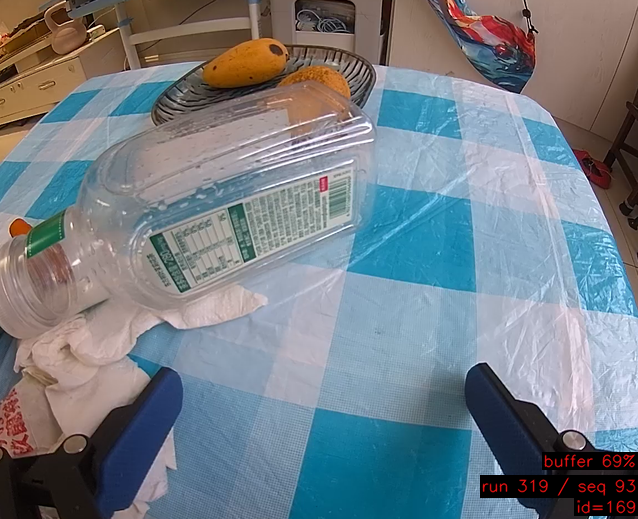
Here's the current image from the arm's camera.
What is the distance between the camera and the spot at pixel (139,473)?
Somewhere near 6.7 cm.

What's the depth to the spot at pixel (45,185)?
Maybe 18.2 cm.

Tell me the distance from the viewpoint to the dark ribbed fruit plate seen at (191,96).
Roughly 22.0 cm from the viewpoint.

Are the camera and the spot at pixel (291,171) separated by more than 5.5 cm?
Yes

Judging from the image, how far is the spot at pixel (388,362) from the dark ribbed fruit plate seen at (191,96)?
It's about 22.4 cm.

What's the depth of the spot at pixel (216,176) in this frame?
Maybe 9.7 cm.

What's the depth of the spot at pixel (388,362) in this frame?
11.3 cm, roughly.

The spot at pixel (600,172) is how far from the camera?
Maybe 83.7 cm.

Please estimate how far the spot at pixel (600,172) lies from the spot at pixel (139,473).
Looks like 131.2 cm.

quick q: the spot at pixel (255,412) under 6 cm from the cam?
No

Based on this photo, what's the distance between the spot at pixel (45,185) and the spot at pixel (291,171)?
Around 20.5 cm.

